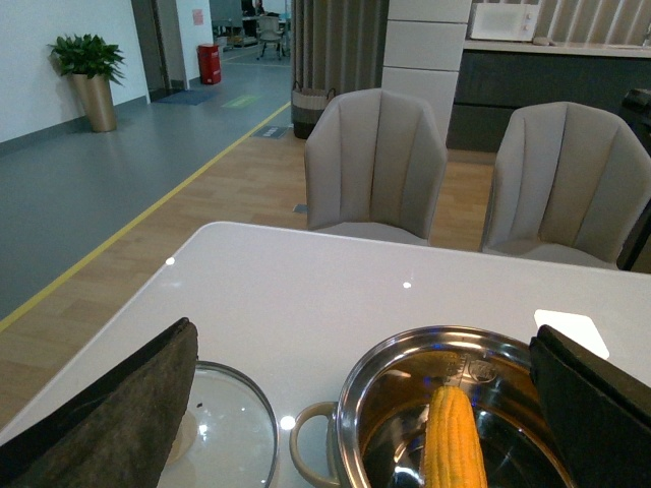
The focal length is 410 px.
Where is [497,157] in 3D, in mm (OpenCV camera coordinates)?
(532, -285, 1242)

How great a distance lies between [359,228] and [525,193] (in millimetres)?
557

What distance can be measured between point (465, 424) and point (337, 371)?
0.264m

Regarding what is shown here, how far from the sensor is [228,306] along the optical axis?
0.658 metres

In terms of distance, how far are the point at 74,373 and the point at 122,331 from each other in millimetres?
86

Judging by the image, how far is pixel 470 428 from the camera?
11.66 inches

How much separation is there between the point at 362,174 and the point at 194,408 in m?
1.084

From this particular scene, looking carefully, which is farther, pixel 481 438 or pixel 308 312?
pixel 308 312

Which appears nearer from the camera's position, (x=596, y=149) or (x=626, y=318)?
(x=626, y=318)

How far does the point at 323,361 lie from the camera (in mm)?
557

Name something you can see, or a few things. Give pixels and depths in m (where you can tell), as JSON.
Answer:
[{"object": "pot", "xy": [351, 408], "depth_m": 0.336}, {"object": "glass lid", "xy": [229, 428]}]

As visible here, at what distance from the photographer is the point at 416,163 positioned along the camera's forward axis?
131.6 cm

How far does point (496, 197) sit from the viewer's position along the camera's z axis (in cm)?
127.4

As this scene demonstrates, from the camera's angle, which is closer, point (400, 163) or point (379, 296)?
point (379, 296)

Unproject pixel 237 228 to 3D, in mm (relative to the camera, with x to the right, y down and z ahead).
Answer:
(-188, -47, 876)

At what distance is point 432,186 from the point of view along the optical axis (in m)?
1.297

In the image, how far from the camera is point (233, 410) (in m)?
0.483

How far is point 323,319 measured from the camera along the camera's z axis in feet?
2.079
